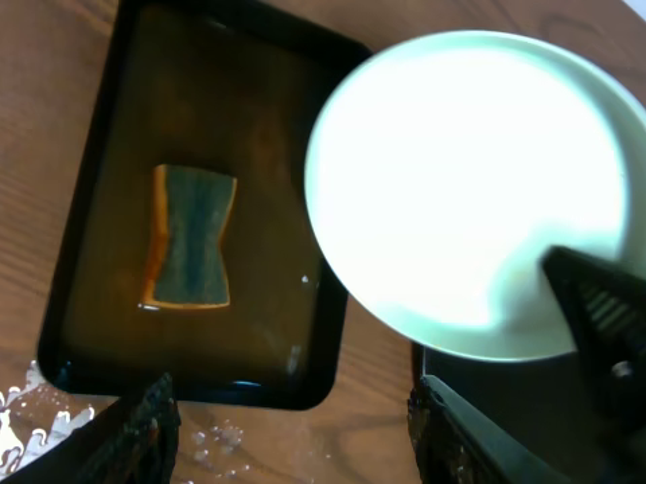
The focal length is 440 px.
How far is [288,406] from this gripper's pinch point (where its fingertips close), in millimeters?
220

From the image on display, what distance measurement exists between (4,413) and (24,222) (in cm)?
11.7

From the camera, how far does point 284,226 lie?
334 millimetres

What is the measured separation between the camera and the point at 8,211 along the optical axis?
0.841 feet

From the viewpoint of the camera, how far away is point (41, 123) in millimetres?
267

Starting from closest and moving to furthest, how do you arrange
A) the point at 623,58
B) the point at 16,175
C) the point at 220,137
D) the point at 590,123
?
1. the point at 590,123
2. the point at 16,175
3. the point at 220,137
4. the point at 623,58

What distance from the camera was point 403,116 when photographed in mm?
233

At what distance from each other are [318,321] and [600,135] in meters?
0.214

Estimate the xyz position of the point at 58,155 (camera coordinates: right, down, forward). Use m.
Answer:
(-0.172, -0.056, 0.271)

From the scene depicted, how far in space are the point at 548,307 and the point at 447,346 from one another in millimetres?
59

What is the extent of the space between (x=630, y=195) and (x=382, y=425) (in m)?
0.254

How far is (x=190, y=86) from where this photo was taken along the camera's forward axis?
1.008 ft

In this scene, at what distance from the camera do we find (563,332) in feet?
0.791

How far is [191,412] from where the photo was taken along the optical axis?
30.0 cm

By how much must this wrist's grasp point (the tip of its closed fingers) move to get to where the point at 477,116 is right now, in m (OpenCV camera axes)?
(0.083, -0.096, 0.126)

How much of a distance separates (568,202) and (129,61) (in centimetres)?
28.2

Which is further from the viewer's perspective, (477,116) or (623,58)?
(623,58)

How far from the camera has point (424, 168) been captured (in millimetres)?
247

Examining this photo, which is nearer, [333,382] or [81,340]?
[81,340]

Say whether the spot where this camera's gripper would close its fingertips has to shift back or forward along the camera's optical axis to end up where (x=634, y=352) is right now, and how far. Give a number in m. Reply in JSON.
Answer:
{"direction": "forward", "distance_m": 0.104}

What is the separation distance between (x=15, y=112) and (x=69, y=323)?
0.451ft

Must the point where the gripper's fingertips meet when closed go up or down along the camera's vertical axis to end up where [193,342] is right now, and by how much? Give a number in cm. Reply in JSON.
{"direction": "down", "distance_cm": 3.6}

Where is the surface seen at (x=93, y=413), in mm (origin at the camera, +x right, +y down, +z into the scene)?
(-149, 111, 272)

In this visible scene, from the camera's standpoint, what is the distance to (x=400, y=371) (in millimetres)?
379

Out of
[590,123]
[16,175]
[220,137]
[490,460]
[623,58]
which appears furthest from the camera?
[623,58]

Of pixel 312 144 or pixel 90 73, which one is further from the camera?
pixel 90 73

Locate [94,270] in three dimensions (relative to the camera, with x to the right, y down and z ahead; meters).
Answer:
(-0.148, 0.019, 0.273)
